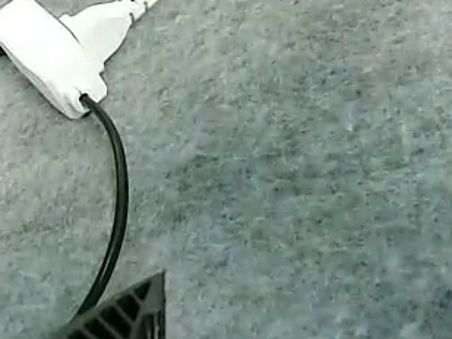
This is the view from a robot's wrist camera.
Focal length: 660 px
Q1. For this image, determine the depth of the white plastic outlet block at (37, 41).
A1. ~23.6 cm

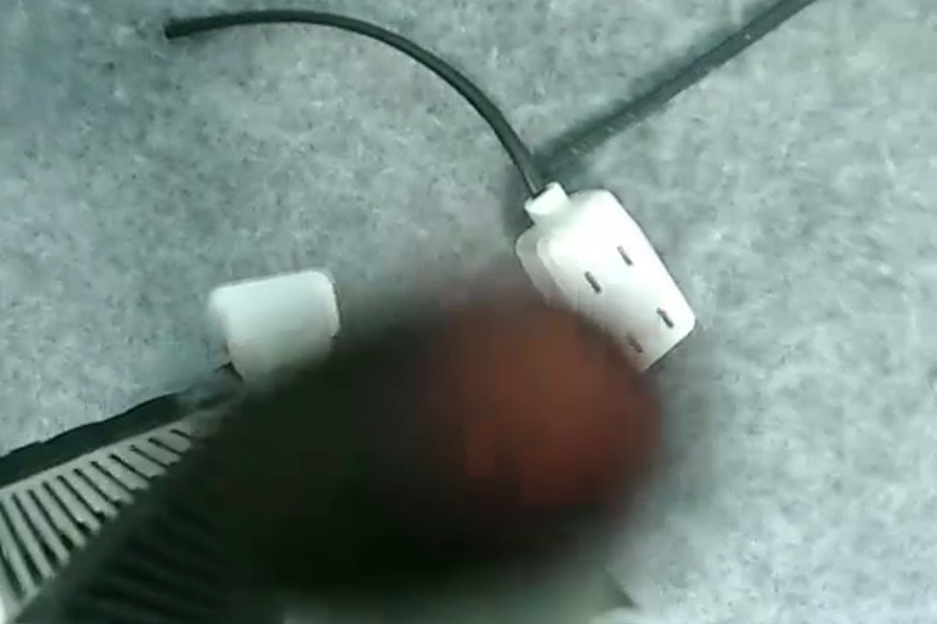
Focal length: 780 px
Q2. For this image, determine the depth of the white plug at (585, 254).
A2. ~20.8 cm

